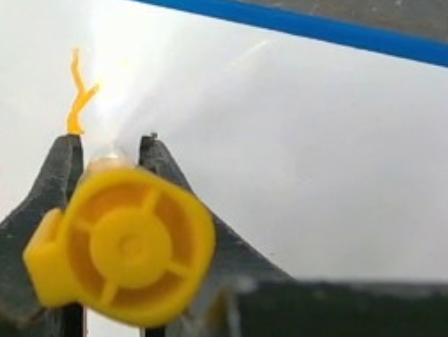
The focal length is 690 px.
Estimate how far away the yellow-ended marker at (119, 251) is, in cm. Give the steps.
True span ≈ 1.5 cm
Opposite edges: (92, 307), (157, 177)
Apparent span = √((157 - 92)² + (307 - 177)²) = 145 px
Distance = focal length × true span / apparent span = 690 × 1.5 / 145 = 7.1 cm
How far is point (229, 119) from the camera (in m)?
0.21
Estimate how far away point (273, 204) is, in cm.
20.7
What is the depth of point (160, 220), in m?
0.07
